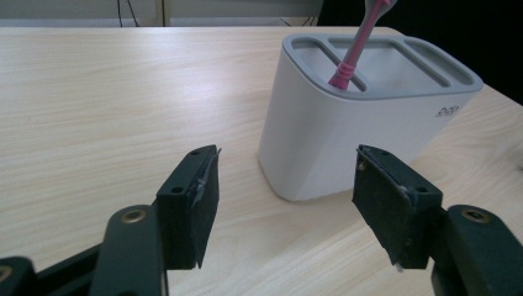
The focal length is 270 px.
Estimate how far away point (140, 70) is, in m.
0.310
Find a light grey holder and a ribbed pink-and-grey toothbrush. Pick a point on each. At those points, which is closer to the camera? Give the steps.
Light grey holder: at (315, 167), depth ~ 18.8 cm
Ribbed pink-and-grey toothbrush: at (345, 65), depth ~ 13.4 cm
Comparison: 13.4 < 18.8
Closer to the camera: ribbed pink-and-grey toothbrush
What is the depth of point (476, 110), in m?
0.415
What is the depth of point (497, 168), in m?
0.322
